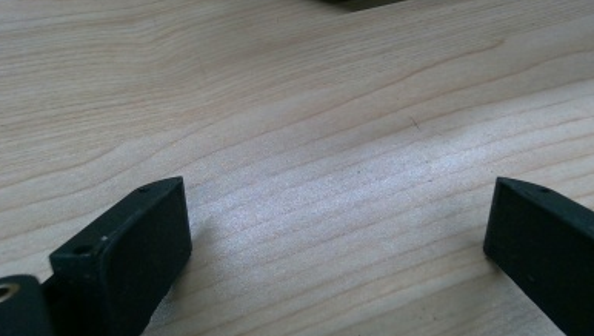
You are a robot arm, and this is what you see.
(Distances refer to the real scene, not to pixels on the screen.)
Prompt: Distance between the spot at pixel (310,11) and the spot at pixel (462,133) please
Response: 0.084 m

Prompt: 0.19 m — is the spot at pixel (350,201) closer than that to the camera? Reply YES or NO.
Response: YES

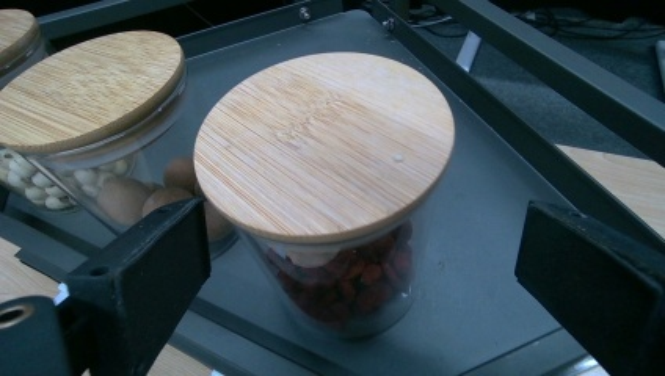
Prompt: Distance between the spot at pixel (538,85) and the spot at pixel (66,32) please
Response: 1.512 m

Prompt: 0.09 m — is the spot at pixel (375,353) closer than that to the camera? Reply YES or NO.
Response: NO

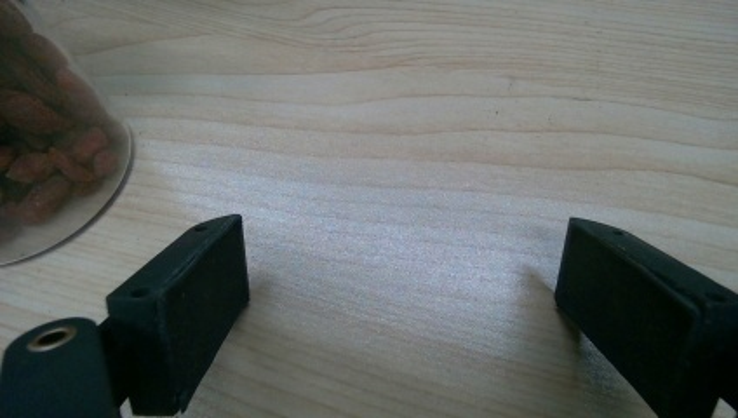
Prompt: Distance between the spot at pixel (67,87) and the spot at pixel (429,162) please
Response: 0.102 m

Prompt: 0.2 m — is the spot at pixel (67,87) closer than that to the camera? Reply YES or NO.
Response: YES

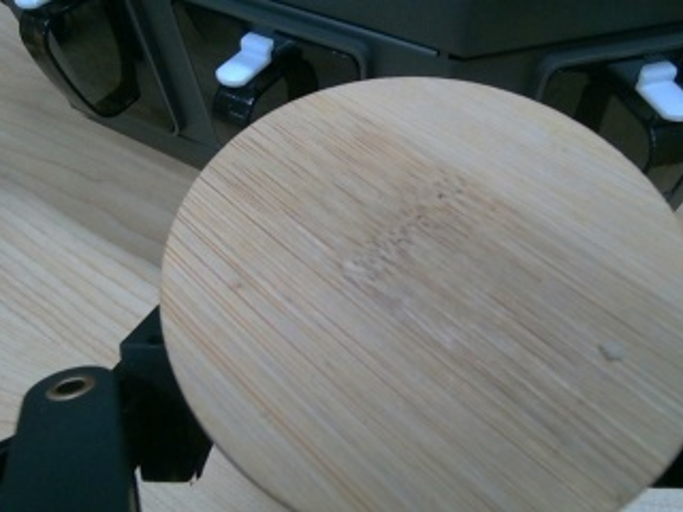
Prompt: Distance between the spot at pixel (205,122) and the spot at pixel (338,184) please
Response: 0.173 m

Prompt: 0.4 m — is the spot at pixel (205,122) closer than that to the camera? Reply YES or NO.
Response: YES

